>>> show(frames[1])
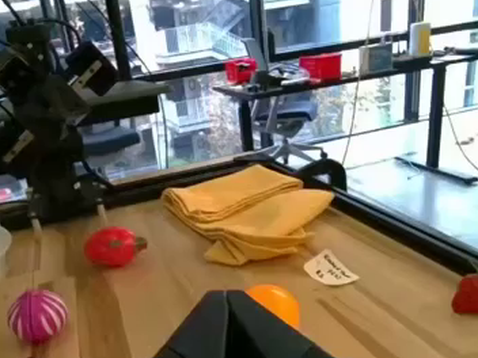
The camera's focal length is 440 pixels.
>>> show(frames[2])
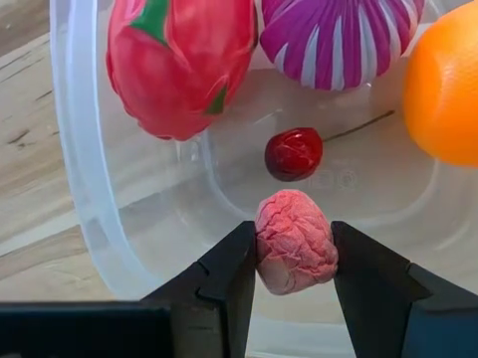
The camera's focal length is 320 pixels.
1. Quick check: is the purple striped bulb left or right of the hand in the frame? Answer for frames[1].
left
